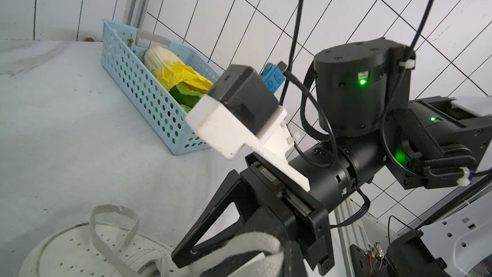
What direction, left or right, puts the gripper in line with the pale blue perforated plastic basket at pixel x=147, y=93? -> Left.
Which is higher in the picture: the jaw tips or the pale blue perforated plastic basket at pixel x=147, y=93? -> The pale blue perforated plastic basket at pixel x=147, y=93.
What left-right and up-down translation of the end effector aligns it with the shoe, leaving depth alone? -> 14.9 cm left, 8.0 cm down.
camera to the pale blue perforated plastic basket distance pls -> 33.7 cm.
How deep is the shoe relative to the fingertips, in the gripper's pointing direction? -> 4.3 cm.
